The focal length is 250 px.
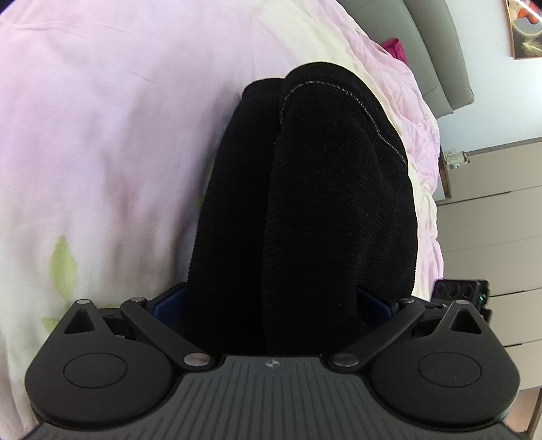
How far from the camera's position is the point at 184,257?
14.5 cm

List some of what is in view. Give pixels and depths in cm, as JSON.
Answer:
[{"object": "bed", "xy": [102, 135], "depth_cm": 11.3}, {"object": "pants", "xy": [305, 203], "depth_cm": 9.6}]

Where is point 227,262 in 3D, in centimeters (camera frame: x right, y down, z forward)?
(-2.0, 2.0, 12.2)

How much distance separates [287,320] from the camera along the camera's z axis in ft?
0.297

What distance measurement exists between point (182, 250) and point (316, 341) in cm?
9.5

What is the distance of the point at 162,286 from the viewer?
0.131 metres

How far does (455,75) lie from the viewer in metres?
0.899

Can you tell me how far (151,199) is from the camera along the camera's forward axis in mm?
134

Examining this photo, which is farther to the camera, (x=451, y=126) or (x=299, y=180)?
(x=451, y=126)

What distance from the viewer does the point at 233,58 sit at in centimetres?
19.8

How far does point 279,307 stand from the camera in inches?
3.61

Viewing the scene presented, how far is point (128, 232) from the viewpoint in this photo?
0.121m

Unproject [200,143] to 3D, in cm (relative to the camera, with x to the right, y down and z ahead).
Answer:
(-4.7, -5.4, 16.4)

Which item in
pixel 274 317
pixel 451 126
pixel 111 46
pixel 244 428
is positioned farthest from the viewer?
pixel 451 126

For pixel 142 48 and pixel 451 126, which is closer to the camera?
pixel 142 48

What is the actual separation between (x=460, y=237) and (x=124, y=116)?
7.015 feet

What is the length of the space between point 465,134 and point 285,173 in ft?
6.734

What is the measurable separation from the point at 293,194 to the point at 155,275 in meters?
0.090
